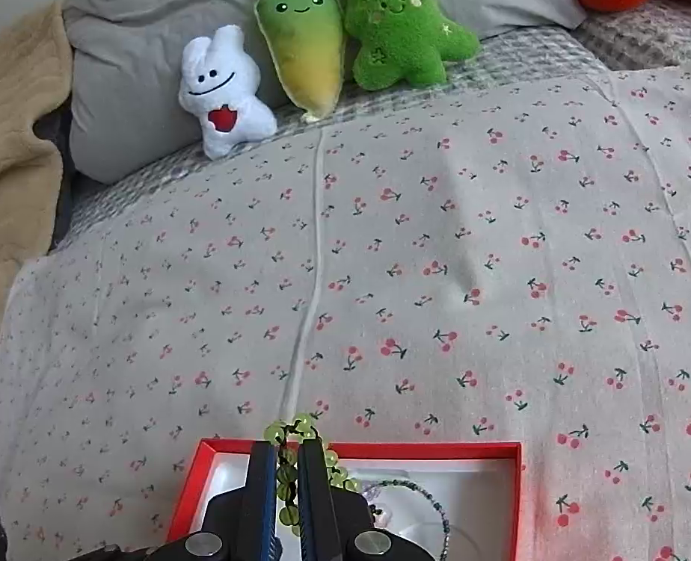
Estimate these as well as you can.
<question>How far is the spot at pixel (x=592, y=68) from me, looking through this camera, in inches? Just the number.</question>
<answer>18.6</answer>
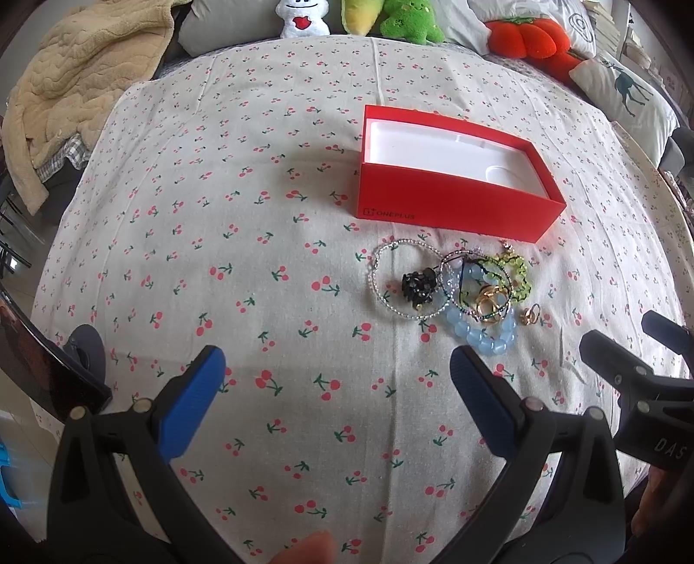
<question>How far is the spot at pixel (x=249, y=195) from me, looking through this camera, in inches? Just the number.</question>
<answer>8.6</answer>
